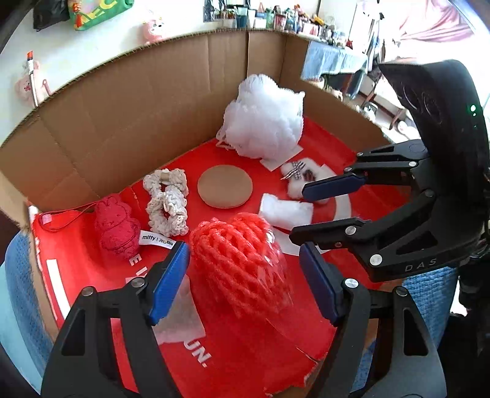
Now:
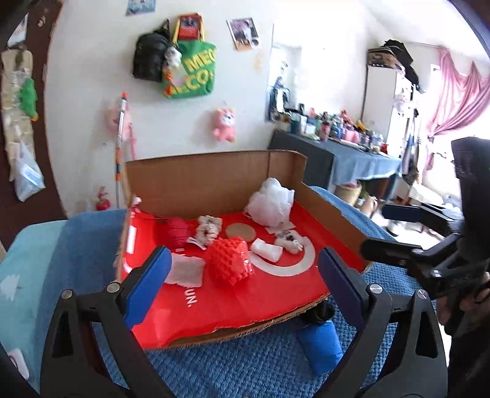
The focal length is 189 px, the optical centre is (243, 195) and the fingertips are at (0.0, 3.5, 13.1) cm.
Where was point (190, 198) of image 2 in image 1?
[119, 148]
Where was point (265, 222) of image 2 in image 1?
[261, 154]
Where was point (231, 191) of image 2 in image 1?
[189, 111]
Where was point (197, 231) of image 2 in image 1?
[151, 212]
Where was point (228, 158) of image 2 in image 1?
[171, 53]
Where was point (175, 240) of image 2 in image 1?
[120, 253]
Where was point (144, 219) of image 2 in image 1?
[60, 229]
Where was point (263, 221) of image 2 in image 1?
[256, 153]
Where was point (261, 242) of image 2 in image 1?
[273, 200]
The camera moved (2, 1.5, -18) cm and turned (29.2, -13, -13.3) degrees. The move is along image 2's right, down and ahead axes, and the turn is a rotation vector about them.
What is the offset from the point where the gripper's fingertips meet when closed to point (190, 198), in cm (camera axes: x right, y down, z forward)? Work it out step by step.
Match in image 1: (119, 148)
Lens distortion: too large to triangulate
Depth by eye: about 36.0 cm
Right of the camera = (x - centre x) * depth / focal length = (190 - 243) * 36.0 / 189 = -10.1 cm
Down from the camera = (y - centre y) * depth / focal length = (198 - 195) * 36.0 / 189 = 0.6 cm
From the fingertips = (right, down, depth) - fingertips = (-10.1, 0.6, 36.0) - (0.0, 3.5, 13.1) = (-10.1, -2.9, 22.9) cm
Between the fingers? no
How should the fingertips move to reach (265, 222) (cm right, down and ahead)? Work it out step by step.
Match in image 1: (261, 154)
Lens distortion: small
With the camera's turn undone = (261, 154) rotated by (-29.2, 13, 13.3) degrees = (306, 264)
Disparity in y = 264 - 222 = 42 px
Pixels from centre = 264 - 195 = 69 px
Depth = (focal length * move down - pixels from centre * move ahead) / disparity = (189 * 1.5 - 69 * (-18)) / 42 = (283.5 - (-1242)) / 42 = 1525.5 / 42 = 36.3 cm
Right of the camera: about 4.3 cm
Down from the camera: about 5.3 cm
From the fingertips = (right, down, depth) - fingertips = (4.3, 5.3, 36.3) - (0.0, 3.5, 13.1) = (4.3, 1.8, 23.2) cm
Between the fingers? no
